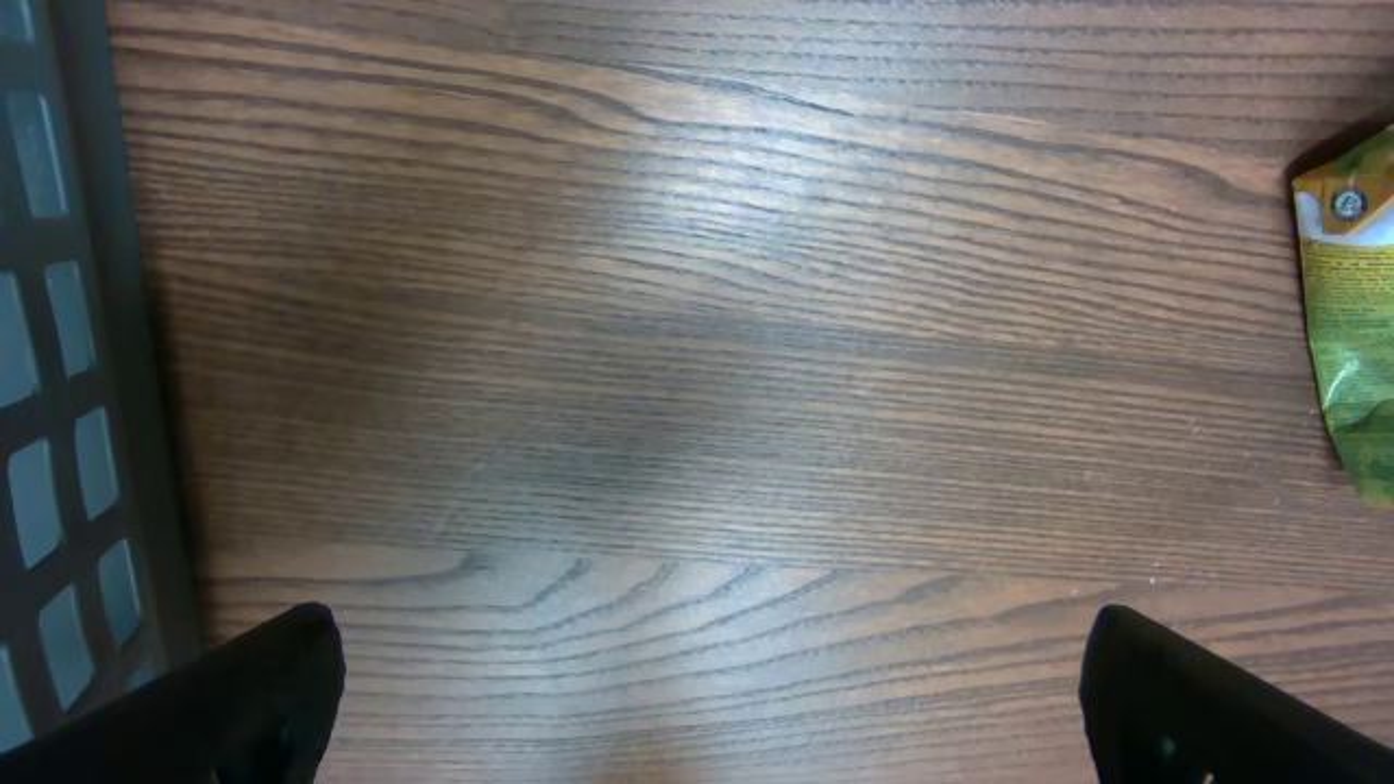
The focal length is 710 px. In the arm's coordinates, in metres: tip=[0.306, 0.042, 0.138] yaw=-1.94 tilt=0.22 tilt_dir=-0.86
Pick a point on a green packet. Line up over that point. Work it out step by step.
Green packet: pixel (1342, 192)
Where the gripper would land: (651, 379)
Error right in the image ~ 0.226 m
Error up in the image ~ 0.064 m
Image right, in the arm's axes = (cos(yaw), sin(yaw)) = (cos(-1.94), sin(-1.94)) = (-0.361, -0.933)
Image up, in the arm's axes = (-sin(yaw), cos(yaw)) = (0.933, -0.361)
Move = error right * image right + error up * image up = 0.226 * (-0.361, -0.933) + 0.064 * (0.933, -0.361) = (-0.022, -0.234) m
New position = tip + move = (0.306, 0.042) + (-0.022, -0.234) = (0.284, -0.192) m
Length of the move = sqrt((-0.022)**2 + (-0.234)**2) = 0.235 m
Already lined up (within 0.02 m)? 0.235 >= 0.02, so no
